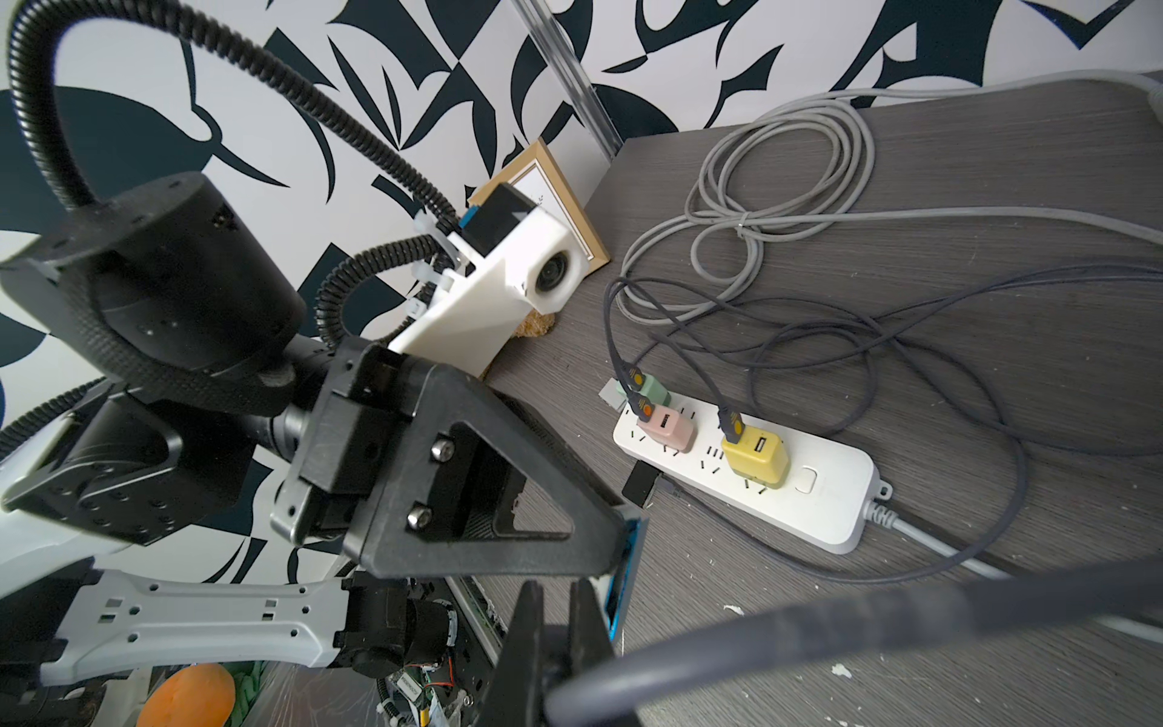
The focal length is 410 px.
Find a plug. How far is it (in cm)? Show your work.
Location: (757, 455)
Endpoints: (746, 478), (764, 430)
Apparent size = √((764 − 746)² + (478 − 430)²) = 51 px
True size ≈ 4.1 cm
Depth = focal length × true size ÷ apparent size = 410 × 4.1 ÷ 51 = 33.0 cm
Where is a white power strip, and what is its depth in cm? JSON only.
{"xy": [813, 506], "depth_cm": 30.9}
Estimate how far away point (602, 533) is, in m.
0.123
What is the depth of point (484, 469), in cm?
15.2
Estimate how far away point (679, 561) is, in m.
0.388
